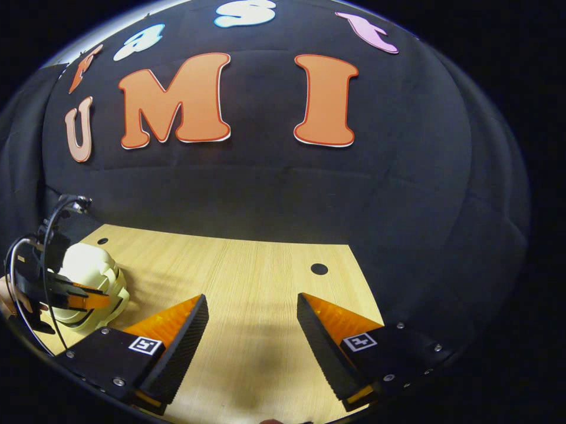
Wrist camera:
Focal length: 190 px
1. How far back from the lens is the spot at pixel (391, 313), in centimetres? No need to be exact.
59
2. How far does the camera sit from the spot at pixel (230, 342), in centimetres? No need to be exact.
28
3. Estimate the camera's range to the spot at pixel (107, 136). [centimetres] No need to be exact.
37
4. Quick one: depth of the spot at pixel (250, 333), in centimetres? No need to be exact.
31
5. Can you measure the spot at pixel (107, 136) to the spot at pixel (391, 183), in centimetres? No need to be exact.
93
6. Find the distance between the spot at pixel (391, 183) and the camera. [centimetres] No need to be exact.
51
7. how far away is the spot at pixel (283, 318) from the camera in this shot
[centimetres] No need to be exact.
36
